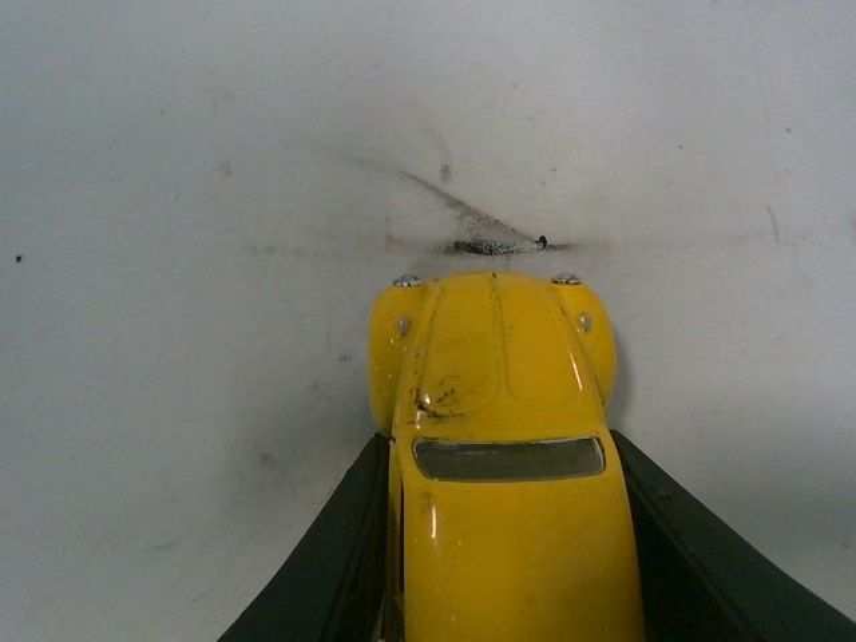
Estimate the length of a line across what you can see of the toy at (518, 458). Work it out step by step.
Physical size ≈ 3.6 cm
Edge pixels: (389, 466), (616, 452)
Size in the image = √((616 − 389)² + (466 − 452)²) = 227 px
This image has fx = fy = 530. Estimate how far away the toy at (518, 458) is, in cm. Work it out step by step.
Depth = focal length × physical size ÷ size in the image = 530 × 3.6 ÷ 227 = 8.4 cm
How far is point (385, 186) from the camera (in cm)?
12.6
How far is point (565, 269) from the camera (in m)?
0.125
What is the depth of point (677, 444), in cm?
11.6
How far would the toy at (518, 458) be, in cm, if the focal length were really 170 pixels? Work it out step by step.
Depth = focal length × physical size ÷ size in the image = 170 × 3.6 ÷ 227 = 2.7 cm
